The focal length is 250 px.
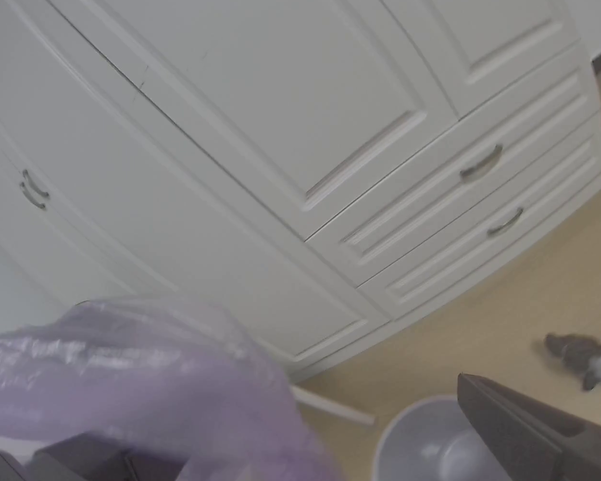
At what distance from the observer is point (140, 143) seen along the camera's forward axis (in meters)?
0.43

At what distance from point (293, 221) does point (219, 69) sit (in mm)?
309

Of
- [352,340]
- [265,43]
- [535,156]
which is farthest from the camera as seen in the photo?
[352,340]

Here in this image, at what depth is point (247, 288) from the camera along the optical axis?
24.18 inches

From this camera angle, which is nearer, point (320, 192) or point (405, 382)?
point (320, 192)

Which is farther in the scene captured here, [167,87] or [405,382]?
[405,382]

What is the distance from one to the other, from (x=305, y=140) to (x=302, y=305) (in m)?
0.40

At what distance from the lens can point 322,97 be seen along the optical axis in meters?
0.39

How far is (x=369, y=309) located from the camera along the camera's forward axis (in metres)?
0.64

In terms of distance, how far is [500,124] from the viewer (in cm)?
37.1

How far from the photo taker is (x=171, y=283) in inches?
24.18

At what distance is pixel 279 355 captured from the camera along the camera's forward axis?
763 mm

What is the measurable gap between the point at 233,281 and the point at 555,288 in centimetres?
80.4

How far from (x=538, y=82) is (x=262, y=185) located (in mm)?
599

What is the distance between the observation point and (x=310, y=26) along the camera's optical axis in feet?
1.08

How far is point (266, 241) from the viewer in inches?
21.24

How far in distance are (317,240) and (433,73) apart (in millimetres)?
393

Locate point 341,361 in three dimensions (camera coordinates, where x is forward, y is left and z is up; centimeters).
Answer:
(79.8, -13.6, -42.1)

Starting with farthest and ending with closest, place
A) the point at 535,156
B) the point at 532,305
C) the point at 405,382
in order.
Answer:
the point at 405,382
the point at 532,305
the point at 535,156

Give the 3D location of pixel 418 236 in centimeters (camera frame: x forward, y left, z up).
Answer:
(51.6, -26.2, 1.0)

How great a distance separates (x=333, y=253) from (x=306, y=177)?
18.0cm

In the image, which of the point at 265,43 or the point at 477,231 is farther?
the point at 477,231

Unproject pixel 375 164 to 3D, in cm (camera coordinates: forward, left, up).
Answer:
(44.2, -13.8, 14.3)
